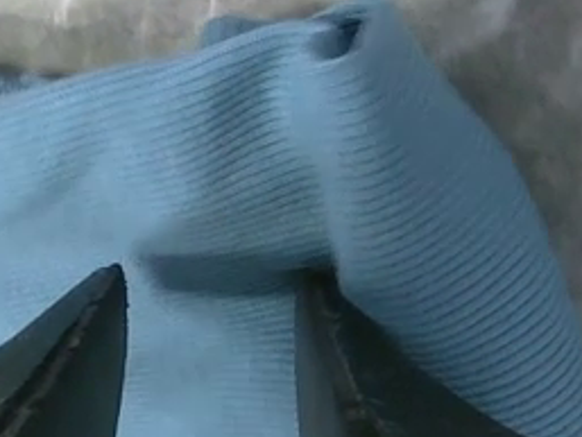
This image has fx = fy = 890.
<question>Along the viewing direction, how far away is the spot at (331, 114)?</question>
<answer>119mm</answer>
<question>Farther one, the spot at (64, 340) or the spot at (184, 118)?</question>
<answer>the spot at (184, 118)</answer>
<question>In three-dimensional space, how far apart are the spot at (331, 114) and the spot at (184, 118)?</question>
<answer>28mm</answer>
